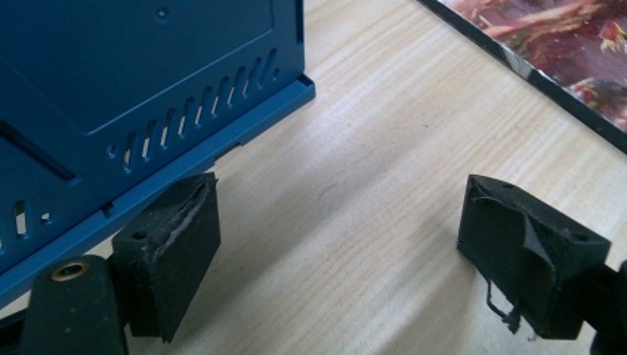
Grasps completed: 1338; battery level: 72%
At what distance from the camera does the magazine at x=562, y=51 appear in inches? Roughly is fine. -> about 6 inches
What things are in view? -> Blue slotted plastic object, printed picture item, wooden surface, black gripper fingers
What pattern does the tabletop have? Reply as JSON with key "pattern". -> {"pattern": "wood grain"}
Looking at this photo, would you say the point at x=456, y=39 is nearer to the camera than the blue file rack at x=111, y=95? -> no
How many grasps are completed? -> 1338 grasps have been completed.
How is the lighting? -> Fairly soft, with a pale sheen on the surface
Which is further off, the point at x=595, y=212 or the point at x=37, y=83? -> the point at x=595, y=212
